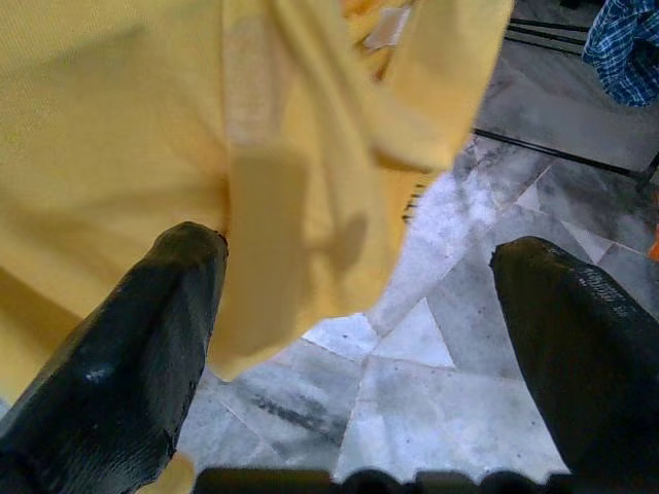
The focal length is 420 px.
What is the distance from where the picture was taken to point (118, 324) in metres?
0.061

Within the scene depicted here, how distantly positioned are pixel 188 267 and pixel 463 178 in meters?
1.118

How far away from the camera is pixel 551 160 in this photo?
46.22 inches

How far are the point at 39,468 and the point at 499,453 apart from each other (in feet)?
2.702

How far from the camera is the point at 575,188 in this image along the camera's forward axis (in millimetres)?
1104

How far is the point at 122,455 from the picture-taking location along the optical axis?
0.062 m

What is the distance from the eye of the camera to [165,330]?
2.57 inches

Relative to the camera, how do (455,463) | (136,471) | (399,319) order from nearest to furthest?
(136,471), (455,463), (399,319)

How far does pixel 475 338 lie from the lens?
0.842 m

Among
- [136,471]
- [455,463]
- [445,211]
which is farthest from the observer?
[445,211]

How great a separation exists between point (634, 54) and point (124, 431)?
0.766m

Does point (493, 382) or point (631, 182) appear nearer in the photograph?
point (493, 382)

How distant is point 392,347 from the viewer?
32.63 inches

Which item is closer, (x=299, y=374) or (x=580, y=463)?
(x=580, y=463)

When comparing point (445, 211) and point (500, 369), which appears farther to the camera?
point (445, 211)

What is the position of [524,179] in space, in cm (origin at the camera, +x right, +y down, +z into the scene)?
(52.2, -17.2, 112.0)

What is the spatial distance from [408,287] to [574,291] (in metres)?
0.843

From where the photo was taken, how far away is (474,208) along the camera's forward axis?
1.044m

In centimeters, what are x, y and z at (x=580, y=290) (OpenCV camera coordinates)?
(4.4, 0.8, 7.3)

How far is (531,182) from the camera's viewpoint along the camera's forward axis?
3.648 ft

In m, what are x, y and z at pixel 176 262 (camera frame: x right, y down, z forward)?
(-0.028, 0.003, 0.075)

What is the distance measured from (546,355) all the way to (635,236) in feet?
3.802

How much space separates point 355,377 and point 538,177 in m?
0.747
